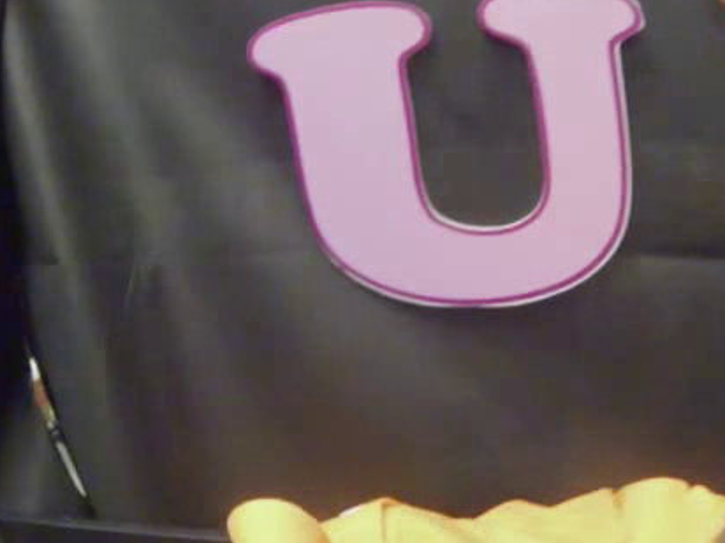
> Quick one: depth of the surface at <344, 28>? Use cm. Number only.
43.4
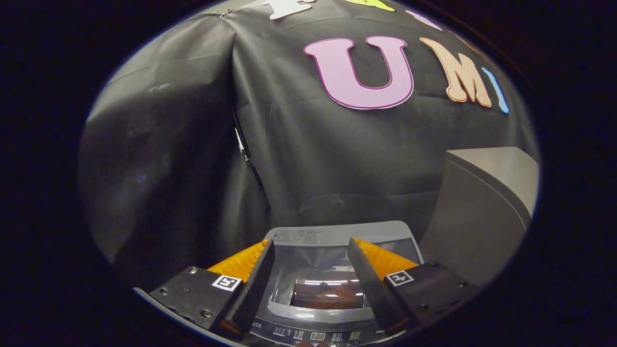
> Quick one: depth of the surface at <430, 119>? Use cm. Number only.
21.5
